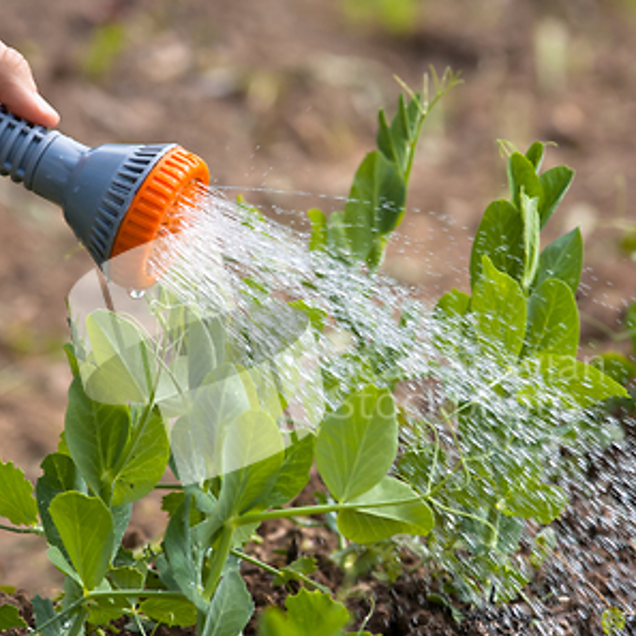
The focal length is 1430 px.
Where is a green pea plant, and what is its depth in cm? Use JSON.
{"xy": [506, 388], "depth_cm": 66.1}
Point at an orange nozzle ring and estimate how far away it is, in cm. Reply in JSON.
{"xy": [157, 217], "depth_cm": 66.6}
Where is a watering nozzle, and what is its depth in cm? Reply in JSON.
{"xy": [91, 183], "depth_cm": 68.2}
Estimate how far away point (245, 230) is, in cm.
71.7
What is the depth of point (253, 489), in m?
0.592
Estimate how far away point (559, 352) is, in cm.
65.5
